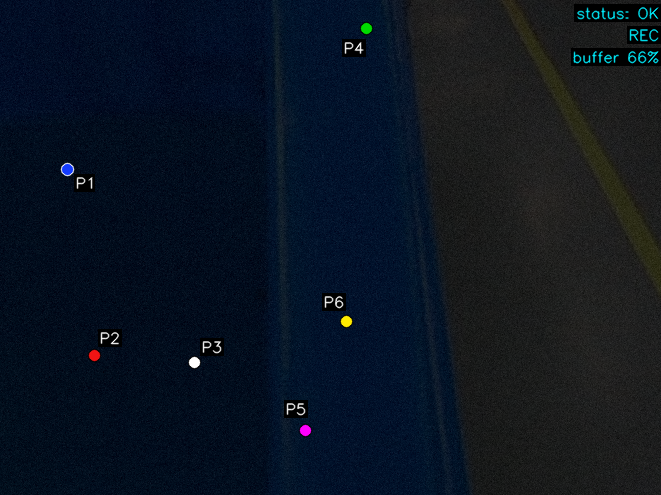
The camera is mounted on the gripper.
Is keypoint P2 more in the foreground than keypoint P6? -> No
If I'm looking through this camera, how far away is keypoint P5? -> ~8.4 centimetres
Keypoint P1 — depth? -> ~30.6 centimetres
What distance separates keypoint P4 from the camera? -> ~11.9 centimetres
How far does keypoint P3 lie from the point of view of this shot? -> ~27.0 centimetres
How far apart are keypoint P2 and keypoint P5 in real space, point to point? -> ~19.9 centimetres
